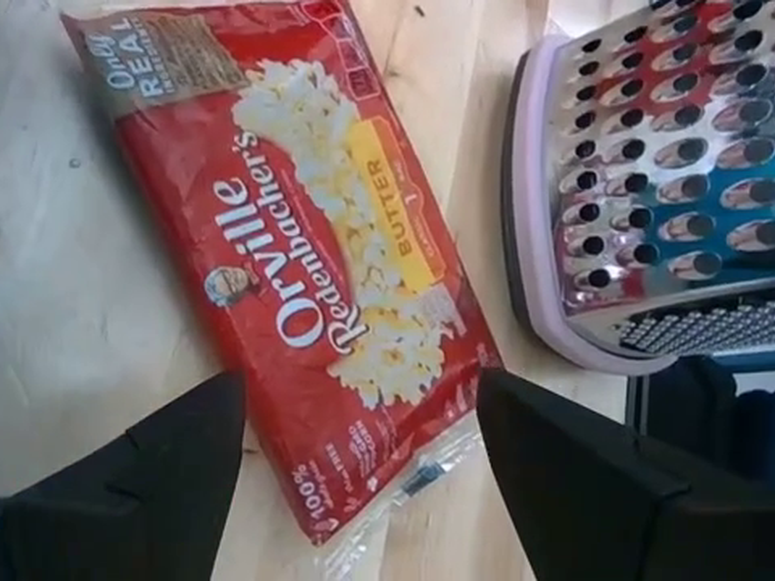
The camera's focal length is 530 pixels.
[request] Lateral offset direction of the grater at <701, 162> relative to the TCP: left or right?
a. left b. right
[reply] b
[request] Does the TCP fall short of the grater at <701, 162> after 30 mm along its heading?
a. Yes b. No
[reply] a
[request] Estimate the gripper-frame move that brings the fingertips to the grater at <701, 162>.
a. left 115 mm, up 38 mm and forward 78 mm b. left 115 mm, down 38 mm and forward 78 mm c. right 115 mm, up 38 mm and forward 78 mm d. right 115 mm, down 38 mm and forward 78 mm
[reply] c
